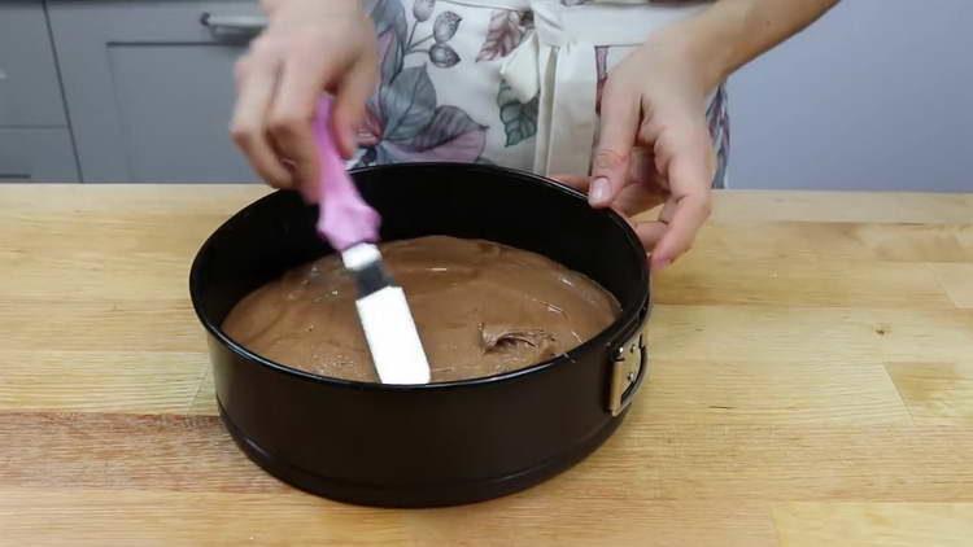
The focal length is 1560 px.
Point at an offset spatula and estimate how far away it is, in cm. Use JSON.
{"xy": [365, 266], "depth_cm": 89.8}
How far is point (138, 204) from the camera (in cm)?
111.6
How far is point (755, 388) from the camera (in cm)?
93.5
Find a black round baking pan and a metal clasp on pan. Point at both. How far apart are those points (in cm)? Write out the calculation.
Black round baking pan: pixel (427, 416), depth ≈ 79.6 cm
Metal clasp on pan: pixel (627, 372), depth ≈ 85.6 cm
Offset across the image ≈ 10.9 cm
Depth offset = 85.6 − 79.6 = 6.0 cm
Distance = √(offset across the image² + depth offset²) = √(10.9² + 6.0²) = 12.4 cm
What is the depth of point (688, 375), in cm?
94.7
